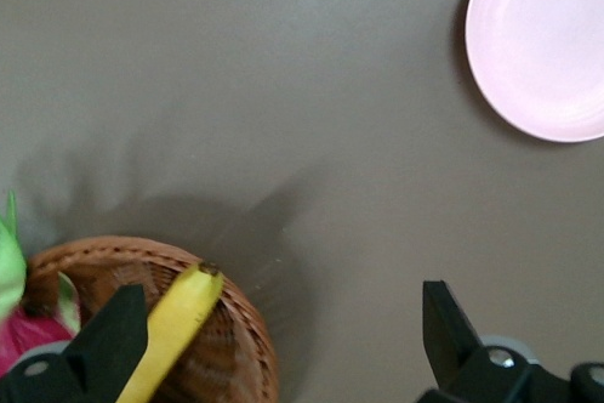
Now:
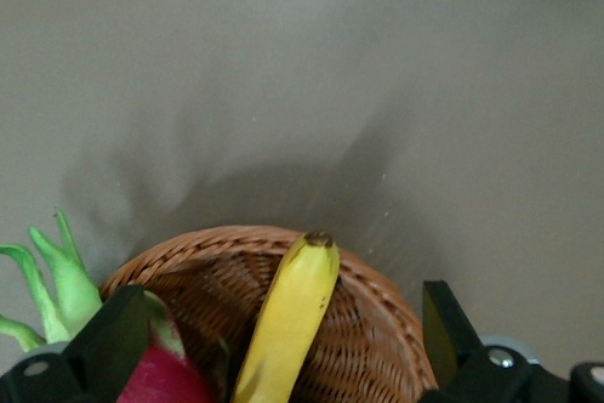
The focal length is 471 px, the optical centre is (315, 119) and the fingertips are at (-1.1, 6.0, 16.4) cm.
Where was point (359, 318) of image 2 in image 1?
[232, 340]
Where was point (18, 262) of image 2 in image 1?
out of view
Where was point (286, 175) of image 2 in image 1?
[206, 208]
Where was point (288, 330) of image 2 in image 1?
[167, 333]
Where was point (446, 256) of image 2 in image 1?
[319, 307]
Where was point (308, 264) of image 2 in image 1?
[195, 284]
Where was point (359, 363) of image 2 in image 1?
[223, 378]
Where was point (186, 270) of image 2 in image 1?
[101, 265]
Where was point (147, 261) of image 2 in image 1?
[71, 250]
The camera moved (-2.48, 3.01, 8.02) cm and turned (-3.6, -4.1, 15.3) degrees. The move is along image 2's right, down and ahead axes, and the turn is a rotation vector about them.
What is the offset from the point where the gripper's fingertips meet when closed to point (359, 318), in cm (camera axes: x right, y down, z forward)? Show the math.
Same point in image 1: (232, 340)
Lens distortion: small
Without the rotation = (232, 340) rotated by (3.6, 4.1, -15.3) degrees = (323, 313)
Disparity in x = 323 − 359 = -36 px
Pixels from centre = 323 − 315 = 8 px
Depth = (focal length × move right − pixels from centre × move ahead) ÷ disparity = (471 × (-2.48) − 8 × 8.02) ÷ (-36) = (-1168.08 − 64.16) ÷ (-36) = -1232.24 ÷ (-36) = 34.2 cm
Right of the camera = (x − centre x) × depth ÷ focal length = (359 − 315) × 34.2 ÷ 471 = 3.2 cm
Down from the camera = (y − centre y) × depth ÷ focal length = (318 − 119) × 34.2 ÷ 471 = 14.4 cm
Offset = (right, down, depth) − fingertips = (3.2, 14.4, 34.2) − (-1.1, 6.0, 16.4) = (4.3, 8.4, 17.8) cm
If I closed now, would that point be between the fingertips? no
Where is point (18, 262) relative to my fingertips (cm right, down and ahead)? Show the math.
Same point in image 1: out of view, so can't triangulate
Depth ≈ 26.0 cm
Right of the camera ≈ -16.6 cm
Down from the camera ≈ 8.0 cm
Offset = (right, down, depth) − fingertips = (-16.6, 8.0, 26.0) − (-1.1, 6.0, 16.4) = (-15.5, 2.0, 9.6) cm
If I closed now, would that point be between the fingertips? no
